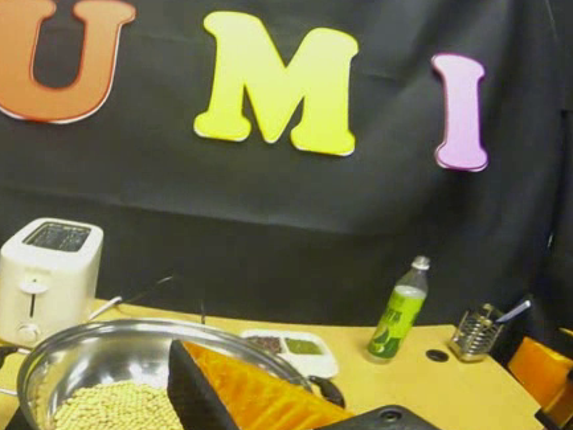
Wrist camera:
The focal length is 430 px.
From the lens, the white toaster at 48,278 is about 443 millimeters away.
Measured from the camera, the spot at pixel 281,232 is 842 millimeters away.
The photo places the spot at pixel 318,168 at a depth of 837 millimeters.
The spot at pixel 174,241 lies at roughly 788 millimeters from the camera.
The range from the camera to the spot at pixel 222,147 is 784 millimeters.
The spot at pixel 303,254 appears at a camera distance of 868 millimeters.
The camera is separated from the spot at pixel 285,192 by 828 millimeters.
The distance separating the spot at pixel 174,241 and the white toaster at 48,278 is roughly 353 millimeters.
